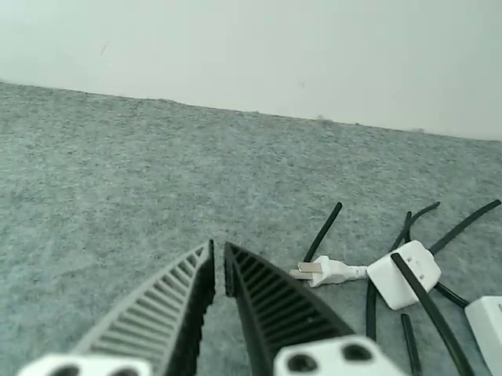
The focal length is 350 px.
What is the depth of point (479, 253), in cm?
28.3
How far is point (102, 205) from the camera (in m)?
0.273
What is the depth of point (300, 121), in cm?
43.3
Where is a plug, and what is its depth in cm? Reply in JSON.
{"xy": [325, 270], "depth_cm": 22.5}
